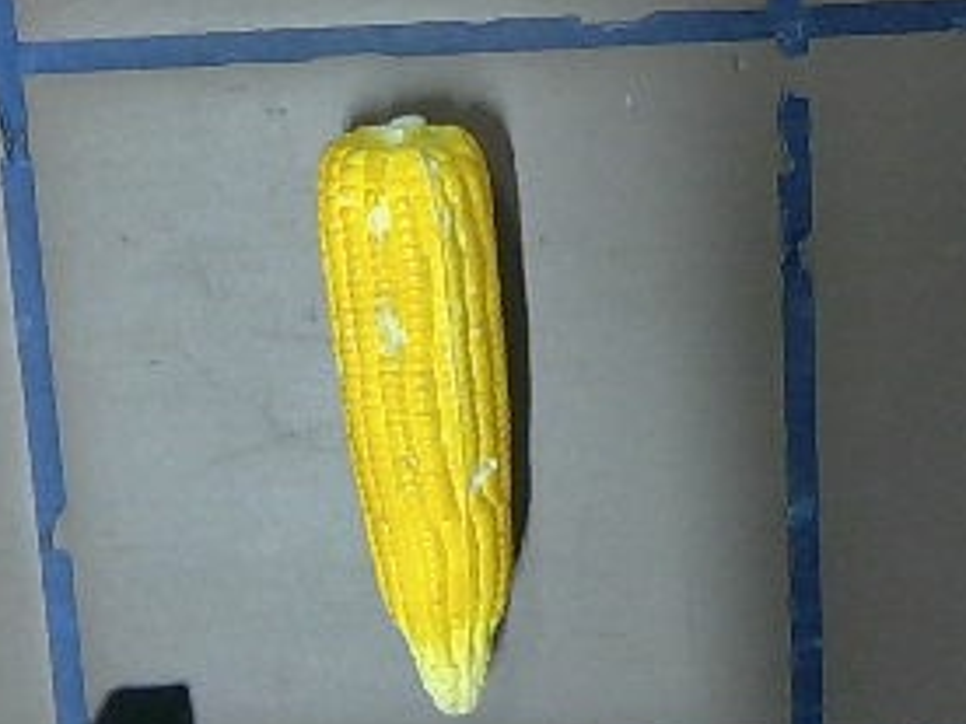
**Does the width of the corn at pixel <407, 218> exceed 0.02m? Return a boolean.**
True

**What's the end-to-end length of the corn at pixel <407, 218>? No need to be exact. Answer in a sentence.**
The estimated length of the corn at pixel <407, 218> is 0.19m.

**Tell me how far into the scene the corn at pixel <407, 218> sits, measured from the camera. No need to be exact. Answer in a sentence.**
The scene depth at the corn at pixel <407, 218> is 0.45m.

